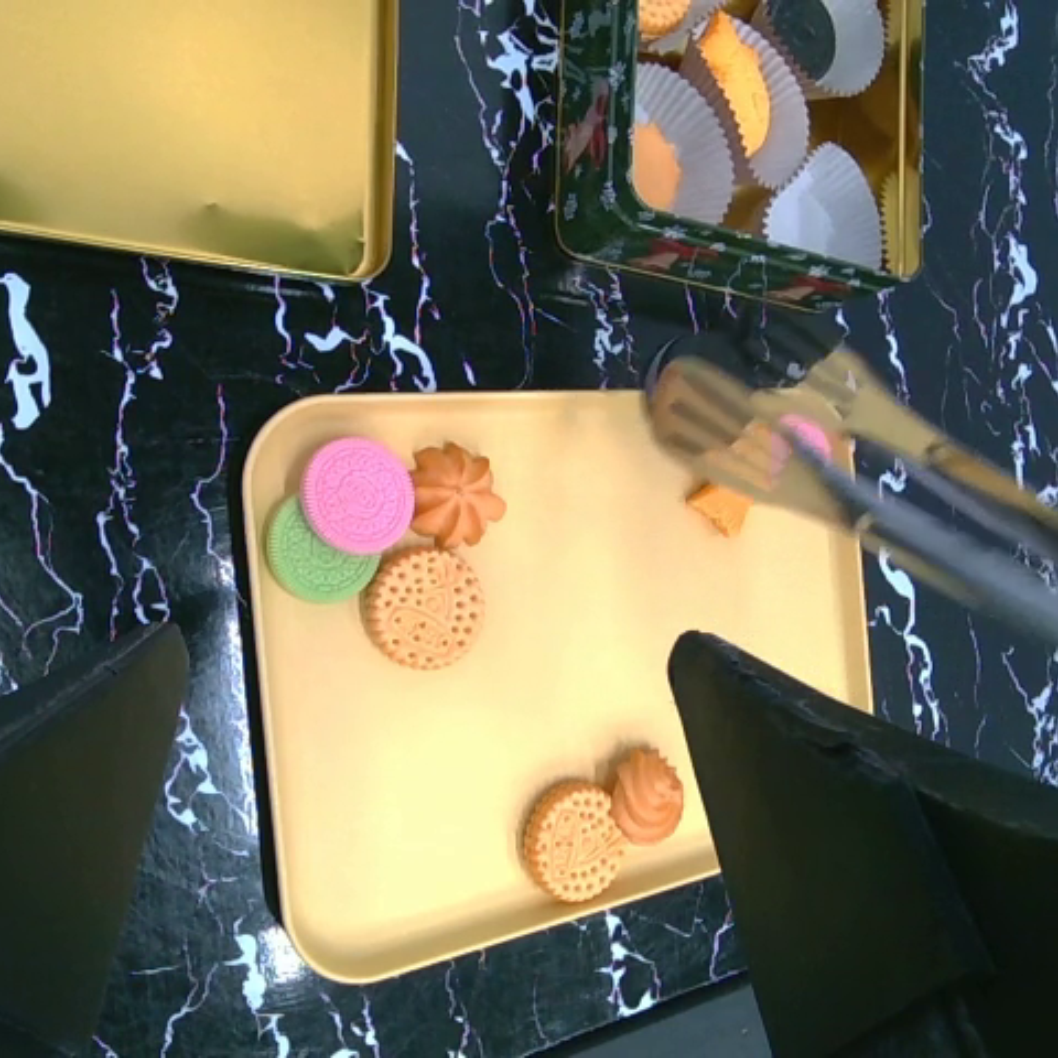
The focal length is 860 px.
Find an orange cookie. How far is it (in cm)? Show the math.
Pixel: (571, 847)
Opposite edges: (554, 787), (589, 899)
Size in pixels = √((589 − 554)² + (899 − 787)²) = 117 px
Real size ≈ 4.9 cm
Depth = focal length × real size ÷ size in pixels = 860 × 4.9 ÷ 117 = 36.0 cm
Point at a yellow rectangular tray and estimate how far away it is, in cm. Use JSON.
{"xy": [223, 133], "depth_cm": 31.8}
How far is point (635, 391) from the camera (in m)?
0.40
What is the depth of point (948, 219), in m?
0.49
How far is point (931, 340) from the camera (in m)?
0.48
